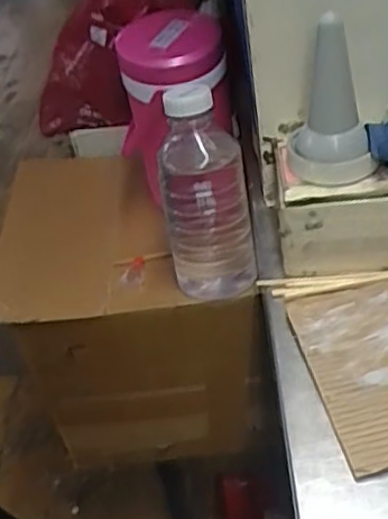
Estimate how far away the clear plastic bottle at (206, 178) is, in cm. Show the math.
Edges: (187, 85), (219, 299)
Actual size: about 22.6 cm
Apparent size = sqrt((219 - 187)^2 + (299 - 85)^2) = 216 px
Focal length: about 690 px
Depth = focal length * actual size / apparent size = 690 * 22.6 / 216 = 72.2 cm
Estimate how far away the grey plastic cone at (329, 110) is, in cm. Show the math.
Edges: (320, 17), (359, 181)
Actual size: about 14.4 cm
Apparent size = sqrt((359 - 320)^2 + (181 - 17)^2) = 169 px
Depth = focal length * actual size / apparent size = 690 * 14.4 / 169 = 58.8 cm
